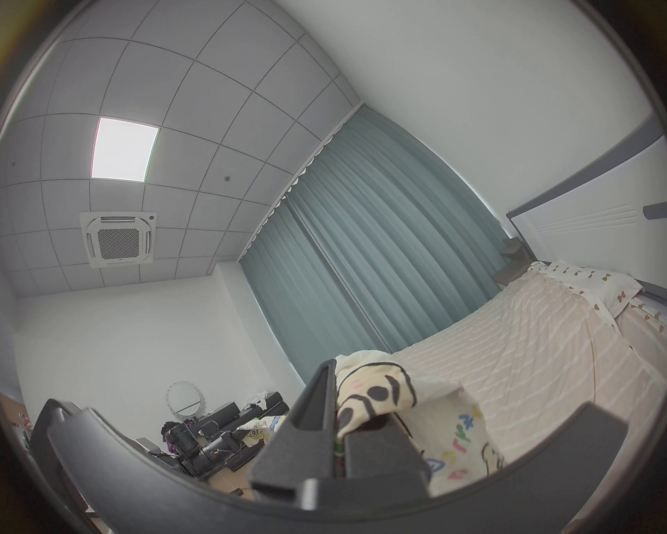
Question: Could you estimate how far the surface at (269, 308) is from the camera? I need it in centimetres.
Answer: It's roughly 290 cm from the lens.

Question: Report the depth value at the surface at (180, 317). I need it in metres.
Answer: Approximately 2.25 m.

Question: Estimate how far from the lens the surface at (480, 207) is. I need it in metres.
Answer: Looks like 1.34 m.

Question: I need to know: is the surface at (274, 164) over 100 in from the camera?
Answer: no

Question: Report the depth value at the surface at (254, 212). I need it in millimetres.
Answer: It's about 2524 mm away.

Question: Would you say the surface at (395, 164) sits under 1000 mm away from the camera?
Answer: no

